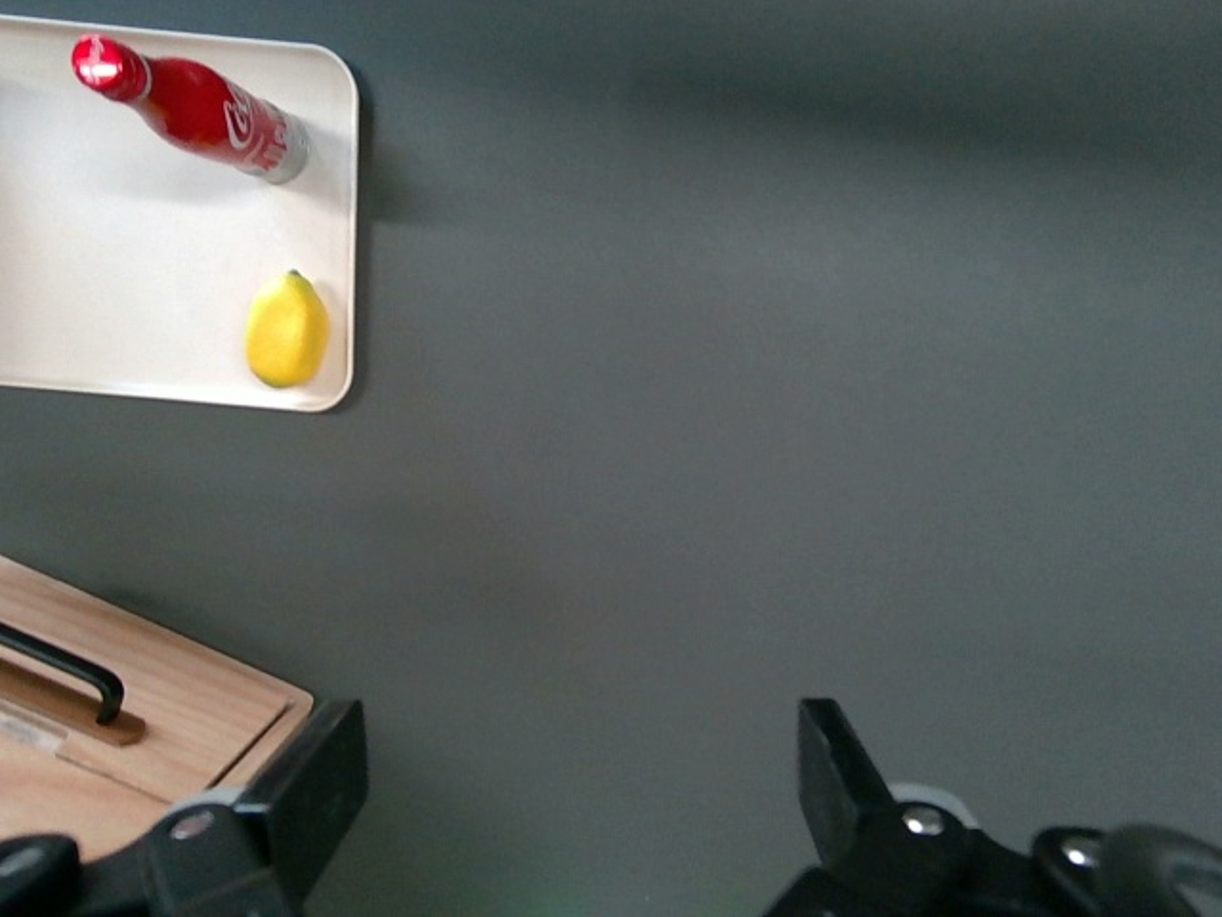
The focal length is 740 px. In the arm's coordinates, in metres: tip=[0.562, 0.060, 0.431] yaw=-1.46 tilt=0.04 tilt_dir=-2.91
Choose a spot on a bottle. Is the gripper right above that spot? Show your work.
Bottle: at (188, 104)
Spot straight below the gripper: (607, 433)
Error right in the picture ~ -0.234 m
Error up in the picture ~ 0.214 m
Picture right, in the arm's axes = (cos(yaw), sin(yaw)) = (cos(-1.46), sin(-1.46)) = (0.111, -0.994)
Picture up, in the arm's axes = (-sin(yaw), cos(yaw)) = (0.994, 0.111)
Move = error right * picture right + error up * picture up = -0.234 * (0.111, -0.994) + 0.214 * (0.994, 0.111) = (0.187, 0.256) m
Target = tip + move = (0.562, 0.060) + (0.187, 0.256) = (0.749, 0.316) m
Distance to move = sqrt(0.187**2 + 0.256**2) = 0.317 m
Lined up (within 0.02 m)? 0.317 >= 0.02, so no
